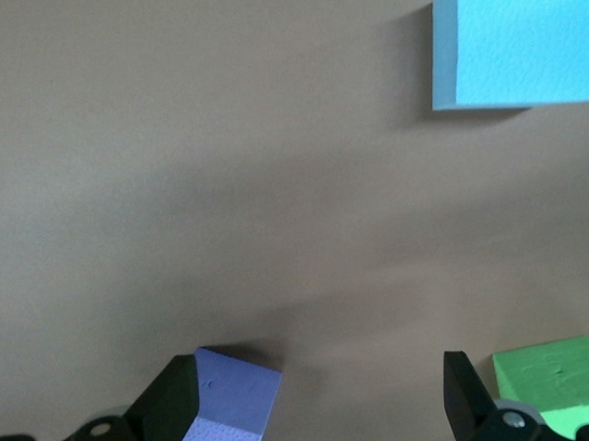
Input: To push the purple block located at [233, 400] away from the green block located at [573, 384], should I put my hand on the left or right side of the purple block located at [233, 400], as seen from the camera?
Output: right
Input: Which way would a fan aimed from the purple block located at [233, 400] at the green block located at [573, 384] push the air, right or left as seen by the camera?
Output: right
